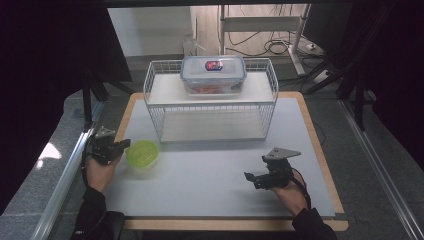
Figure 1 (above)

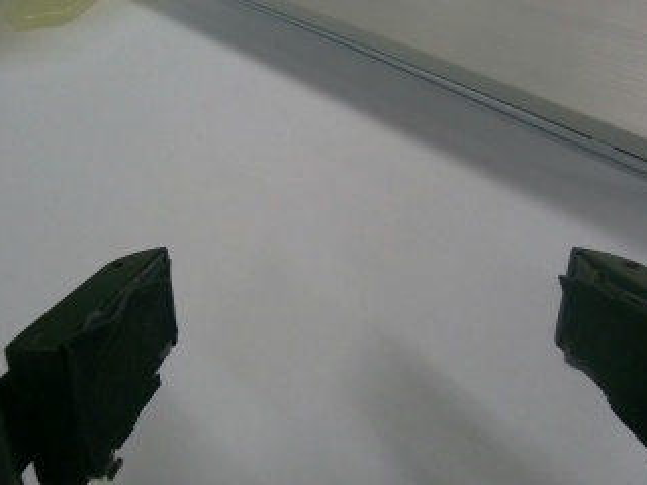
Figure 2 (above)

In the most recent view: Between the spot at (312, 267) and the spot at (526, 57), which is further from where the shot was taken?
the spot at (526, 57)

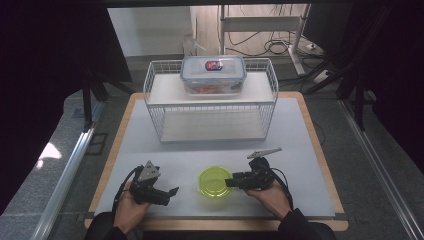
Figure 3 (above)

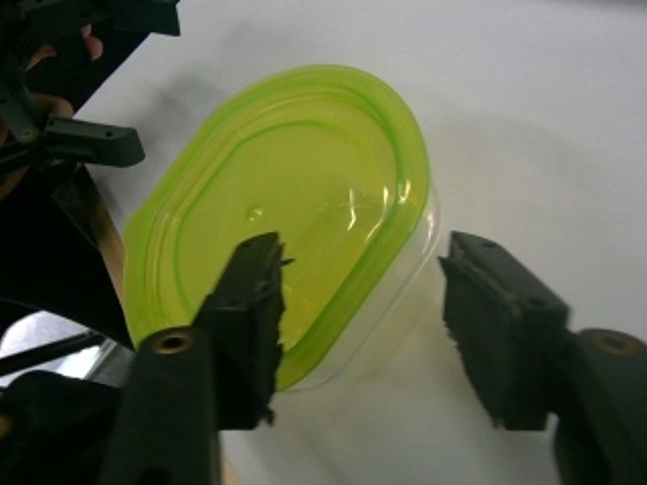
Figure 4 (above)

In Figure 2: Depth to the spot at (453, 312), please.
~15.9 cm

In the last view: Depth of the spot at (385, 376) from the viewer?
~15.3 cm

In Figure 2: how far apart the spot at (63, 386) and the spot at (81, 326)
~0.9 cm

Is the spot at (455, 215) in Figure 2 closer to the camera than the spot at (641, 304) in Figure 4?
no

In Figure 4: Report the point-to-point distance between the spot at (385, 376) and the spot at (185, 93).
~25.8 cm

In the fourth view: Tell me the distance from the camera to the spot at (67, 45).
~24.8 cm

